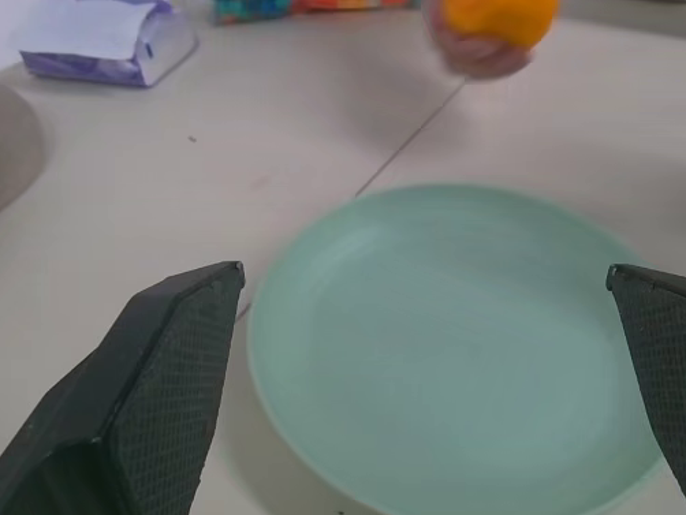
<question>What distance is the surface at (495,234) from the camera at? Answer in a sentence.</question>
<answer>The z-distance from the camera to the surface at (495,234) is 12 in.</answer>
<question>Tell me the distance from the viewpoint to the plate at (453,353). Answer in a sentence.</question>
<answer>The depth of the plate at (453,353) is 10 in.</answer>
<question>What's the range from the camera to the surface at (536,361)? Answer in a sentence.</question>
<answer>The distance between the camera and the surface at (536,361) comes out to 10 in.</answer>
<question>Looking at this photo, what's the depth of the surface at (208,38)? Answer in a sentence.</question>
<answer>The distance between the lens and the surface at (208,38) is 23 in.</answer>
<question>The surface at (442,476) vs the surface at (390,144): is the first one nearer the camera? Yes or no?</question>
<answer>yes</answer>
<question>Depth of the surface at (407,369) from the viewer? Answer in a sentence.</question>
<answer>From the viewpoint of this photo, the surface at (407,369) is 10 in away.</answer>
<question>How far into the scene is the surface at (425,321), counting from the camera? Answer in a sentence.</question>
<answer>By my estimate, the surface at (425,321) is 11 in from the camera.</answer>
